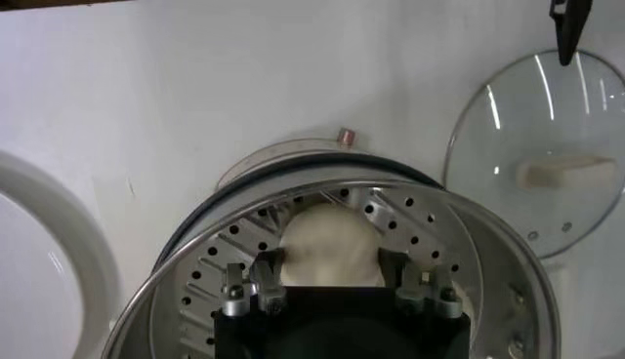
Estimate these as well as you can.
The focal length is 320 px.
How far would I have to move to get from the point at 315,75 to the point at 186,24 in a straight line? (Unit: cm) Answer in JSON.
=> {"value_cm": 14.2}
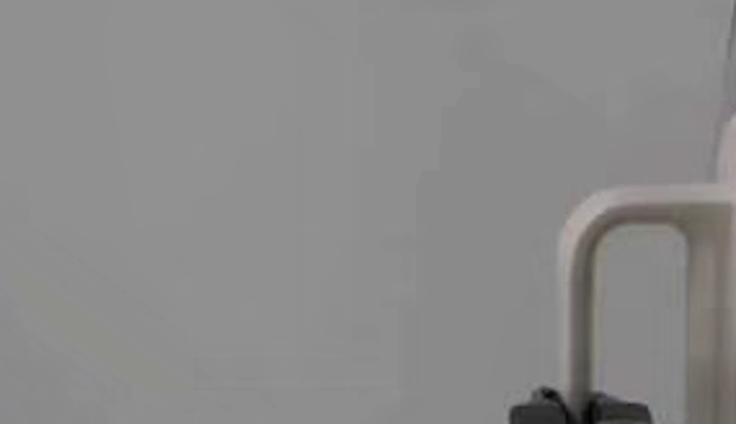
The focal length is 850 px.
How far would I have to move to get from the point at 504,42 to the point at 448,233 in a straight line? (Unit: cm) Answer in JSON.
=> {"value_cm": 12.2}
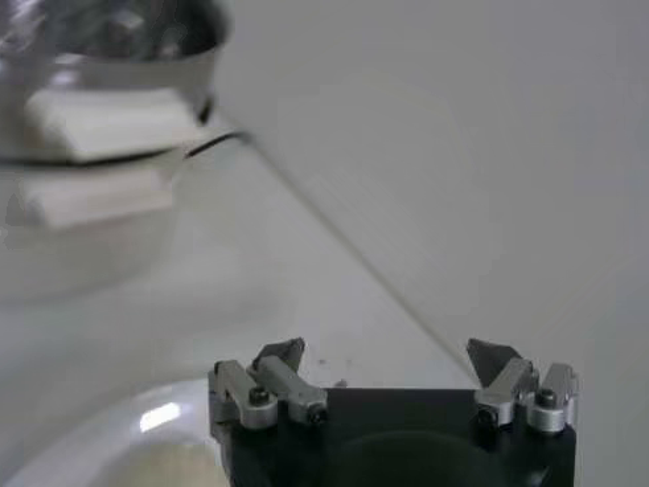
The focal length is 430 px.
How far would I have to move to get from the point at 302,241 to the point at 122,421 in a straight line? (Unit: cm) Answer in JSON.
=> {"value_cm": 24.5}
